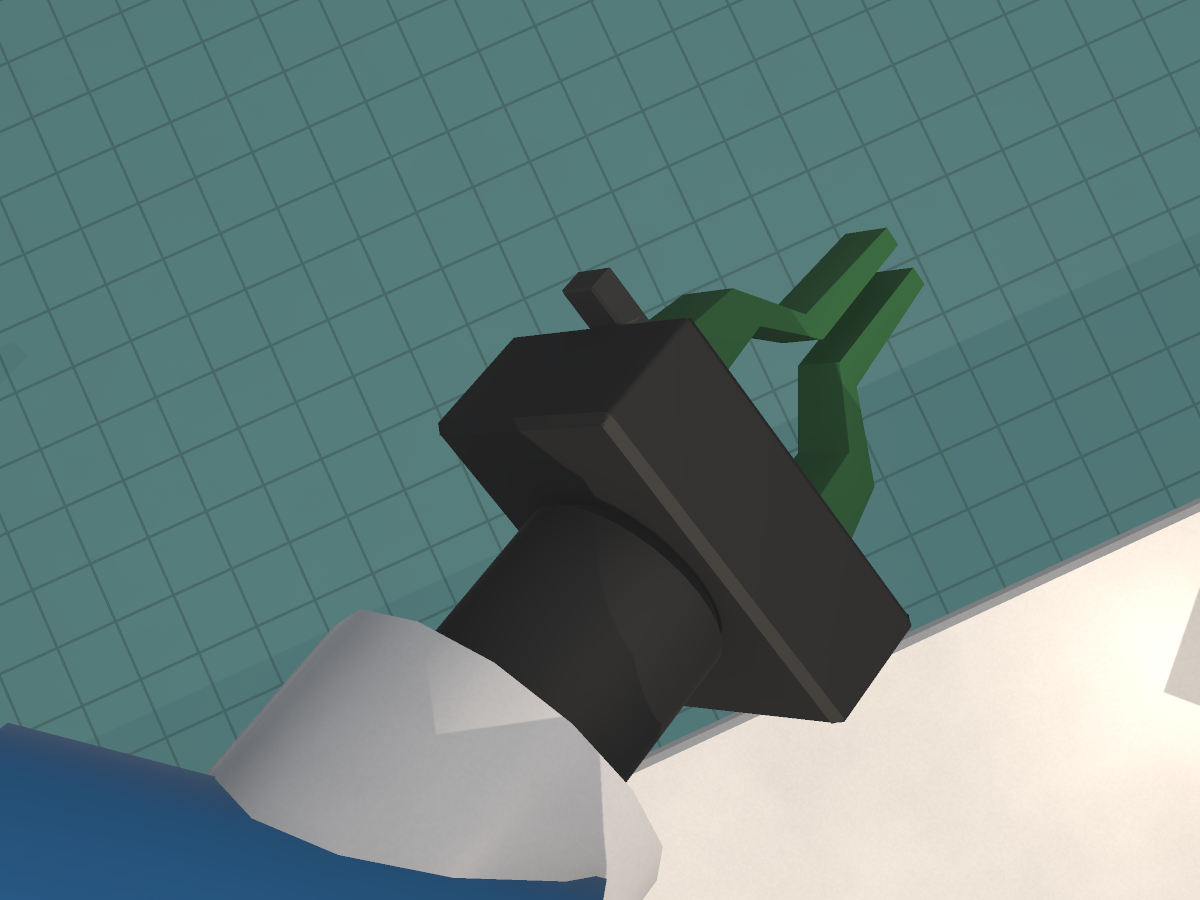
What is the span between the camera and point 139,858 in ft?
1.045

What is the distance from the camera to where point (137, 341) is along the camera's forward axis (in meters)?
1.270

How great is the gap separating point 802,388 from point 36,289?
928 millimetres

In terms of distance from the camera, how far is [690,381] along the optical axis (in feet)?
1.209

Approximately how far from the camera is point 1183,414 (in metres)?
1.266

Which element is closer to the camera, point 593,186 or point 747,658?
point 747,658

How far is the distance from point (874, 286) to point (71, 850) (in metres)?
0.197

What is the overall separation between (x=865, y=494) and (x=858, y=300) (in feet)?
0.135

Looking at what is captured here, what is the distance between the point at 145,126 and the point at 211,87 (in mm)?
45

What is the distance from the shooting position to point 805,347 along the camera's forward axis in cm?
127.0

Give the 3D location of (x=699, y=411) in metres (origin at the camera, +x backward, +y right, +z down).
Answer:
(-0.369, 0.017, -0.007)

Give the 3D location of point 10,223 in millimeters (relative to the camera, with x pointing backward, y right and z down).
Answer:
(-1277, -345, -133)

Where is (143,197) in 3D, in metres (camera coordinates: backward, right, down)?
(-1.278, -0.268, -0.148)

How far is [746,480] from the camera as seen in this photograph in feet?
1.231

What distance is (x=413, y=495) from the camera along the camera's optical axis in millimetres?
1262

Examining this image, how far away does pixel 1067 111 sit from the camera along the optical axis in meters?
1.283

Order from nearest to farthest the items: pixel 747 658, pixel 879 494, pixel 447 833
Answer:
pixel 447 833 → pixel 747 658 → pixel 879 494

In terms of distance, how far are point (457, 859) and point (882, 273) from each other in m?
0.163

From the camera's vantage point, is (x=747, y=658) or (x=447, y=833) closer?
(x=447, y=833)

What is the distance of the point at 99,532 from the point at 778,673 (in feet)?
3.054

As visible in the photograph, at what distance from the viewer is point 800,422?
1.399ft

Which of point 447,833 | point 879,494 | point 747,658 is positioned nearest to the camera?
point 447,833
